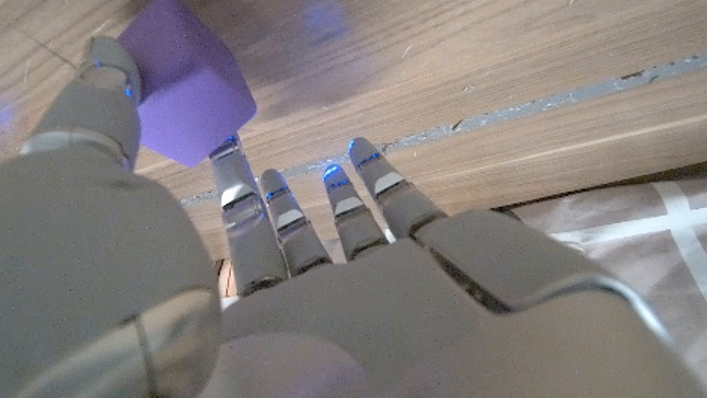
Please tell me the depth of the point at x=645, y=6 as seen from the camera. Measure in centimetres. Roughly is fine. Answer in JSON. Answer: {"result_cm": 20}
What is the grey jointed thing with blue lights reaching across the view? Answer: Your own robotic hand
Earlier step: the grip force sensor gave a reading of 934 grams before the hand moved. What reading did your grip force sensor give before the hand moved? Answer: The grip force sensor read 934 grams.
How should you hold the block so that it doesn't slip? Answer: Pinch it firmly on opposite faces between your thumb and a finger, and keep the grip steady as you move.
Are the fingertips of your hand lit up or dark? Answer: Lit up in blue
